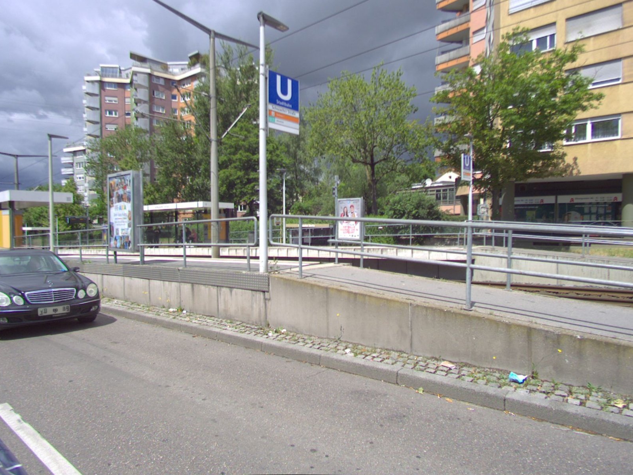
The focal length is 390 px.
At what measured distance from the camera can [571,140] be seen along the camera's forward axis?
22.7 metres

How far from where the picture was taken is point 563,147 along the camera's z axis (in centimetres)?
2281

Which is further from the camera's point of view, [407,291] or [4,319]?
[4,319]

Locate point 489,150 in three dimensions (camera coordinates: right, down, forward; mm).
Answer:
(9398, -4596, 22067)

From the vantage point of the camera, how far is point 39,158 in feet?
117

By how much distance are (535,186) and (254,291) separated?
26174 mm

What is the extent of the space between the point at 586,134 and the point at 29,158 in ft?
142

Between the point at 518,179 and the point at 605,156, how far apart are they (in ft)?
14.6

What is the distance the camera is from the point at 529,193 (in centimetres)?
2687

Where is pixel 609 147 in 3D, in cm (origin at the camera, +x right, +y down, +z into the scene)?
(1524, -459, 2145)

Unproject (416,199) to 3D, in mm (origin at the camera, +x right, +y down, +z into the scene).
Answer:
(6586, -2417, 26495)

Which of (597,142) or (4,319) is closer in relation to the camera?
(4,319)

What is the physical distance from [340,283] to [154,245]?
4757mm

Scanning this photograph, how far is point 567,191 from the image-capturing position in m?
25.7

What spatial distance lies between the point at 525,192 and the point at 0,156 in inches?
1673

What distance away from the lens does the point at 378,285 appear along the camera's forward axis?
17.8 ft

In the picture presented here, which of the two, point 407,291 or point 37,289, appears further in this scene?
point 37,289

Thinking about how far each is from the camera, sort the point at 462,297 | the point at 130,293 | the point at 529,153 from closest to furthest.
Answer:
the point at 462,297 → the point at 130,293 → the point at 529,153

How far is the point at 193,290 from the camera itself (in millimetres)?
7168

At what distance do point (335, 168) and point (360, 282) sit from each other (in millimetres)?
42120

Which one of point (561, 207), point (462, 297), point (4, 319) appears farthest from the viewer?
point (561, 207)

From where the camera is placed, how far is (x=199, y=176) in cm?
4753

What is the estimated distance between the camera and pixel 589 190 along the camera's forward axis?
25025 mm
